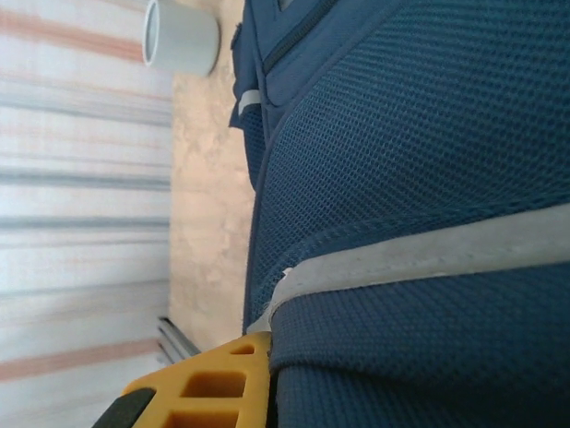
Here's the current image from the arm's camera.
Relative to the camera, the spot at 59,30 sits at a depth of 22.2 inches.
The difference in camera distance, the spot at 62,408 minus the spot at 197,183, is 3.9 inches.
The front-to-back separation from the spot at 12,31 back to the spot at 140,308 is 4.8 inches.
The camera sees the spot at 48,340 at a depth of 22.8 inches.
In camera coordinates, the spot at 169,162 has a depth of 26.3 inches.
